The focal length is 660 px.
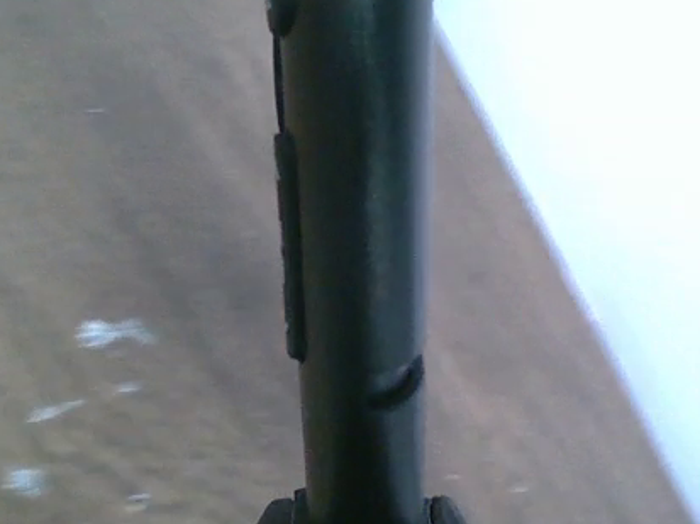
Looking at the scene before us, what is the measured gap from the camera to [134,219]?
0.696 ft

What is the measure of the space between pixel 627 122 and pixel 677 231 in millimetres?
84

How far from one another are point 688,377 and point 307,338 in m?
0.509

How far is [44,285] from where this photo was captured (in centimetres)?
18.5

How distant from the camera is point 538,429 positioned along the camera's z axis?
36.0cm

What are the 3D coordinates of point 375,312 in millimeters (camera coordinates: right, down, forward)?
(3, 5, 64)

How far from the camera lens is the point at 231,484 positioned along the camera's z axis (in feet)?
0.682

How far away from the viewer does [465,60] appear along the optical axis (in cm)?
44.6

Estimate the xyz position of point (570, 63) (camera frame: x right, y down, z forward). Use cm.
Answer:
(13.9, -12.5, 41.6)

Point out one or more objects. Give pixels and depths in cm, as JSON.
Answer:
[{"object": "black remote control", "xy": [353, 233], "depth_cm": 6.1}]

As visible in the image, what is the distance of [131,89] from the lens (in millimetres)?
227

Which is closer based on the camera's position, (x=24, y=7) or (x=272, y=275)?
(x=24, y=7)

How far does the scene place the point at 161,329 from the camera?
20.7 cm

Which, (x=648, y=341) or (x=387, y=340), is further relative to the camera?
(x=648, y=341)

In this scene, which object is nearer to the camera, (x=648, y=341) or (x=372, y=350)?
(x=372, y=350)

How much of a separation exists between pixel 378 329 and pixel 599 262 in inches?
17.76

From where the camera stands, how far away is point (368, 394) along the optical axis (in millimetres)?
66
